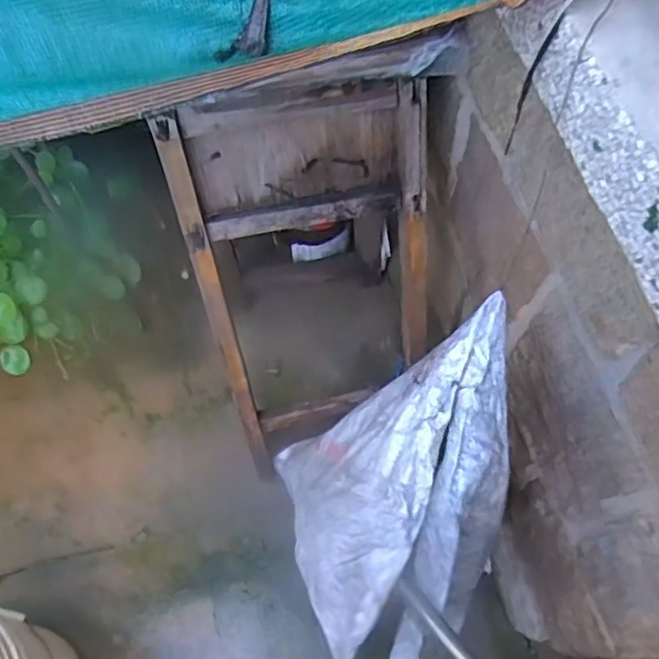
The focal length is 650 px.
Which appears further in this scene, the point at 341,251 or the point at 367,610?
the point at 341,251

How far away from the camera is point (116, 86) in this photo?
25.23 inches

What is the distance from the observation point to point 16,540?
129.2cm

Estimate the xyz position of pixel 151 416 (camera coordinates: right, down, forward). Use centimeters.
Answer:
(-38.5, 18.9, 141.6)

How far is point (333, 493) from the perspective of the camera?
0.796 meters

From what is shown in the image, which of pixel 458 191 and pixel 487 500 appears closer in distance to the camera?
pixel 487 500

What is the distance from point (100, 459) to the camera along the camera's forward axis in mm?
1376

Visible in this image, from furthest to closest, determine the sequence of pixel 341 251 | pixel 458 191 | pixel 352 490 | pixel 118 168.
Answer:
pixel 341 251
pixel 118 168
pixel 458 191
pixel 352 490

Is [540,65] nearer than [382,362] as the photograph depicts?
Yes

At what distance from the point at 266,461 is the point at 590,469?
617 mm

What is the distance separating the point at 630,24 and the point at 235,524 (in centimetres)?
109.5

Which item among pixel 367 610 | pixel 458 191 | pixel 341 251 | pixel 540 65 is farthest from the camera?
pixel 341 251

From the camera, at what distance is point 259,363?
4.762 ft

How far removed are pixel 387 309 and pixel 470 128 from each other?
608 mm

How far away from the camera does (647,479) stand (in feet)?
2.311

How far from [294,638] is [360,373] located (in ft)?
1.876

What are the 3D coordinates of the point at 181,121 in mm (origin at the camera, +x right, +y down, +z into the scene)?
(-191, -270, 847)

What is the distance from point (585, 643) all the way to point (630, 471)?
419 mm

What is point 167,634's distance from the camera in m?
1.213

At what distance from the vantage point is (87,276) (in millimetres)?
1357

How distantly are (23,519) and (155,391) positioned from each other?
35.9cm

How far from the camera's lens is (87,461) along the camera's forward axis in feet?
4.502

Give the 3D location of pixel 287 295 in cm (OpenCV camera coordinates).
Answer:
(-9.4, -7.5, 144.8)
